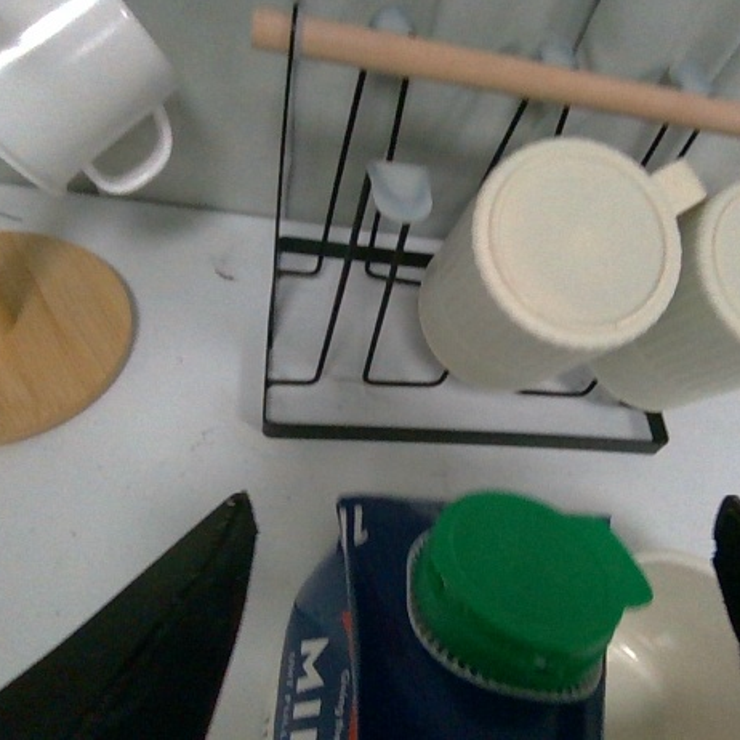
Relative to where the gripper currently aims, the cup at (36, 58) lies 5.2 inches to the left and 2.1 inches up.
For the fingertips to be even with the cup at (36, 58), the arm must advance 6.0 inches.
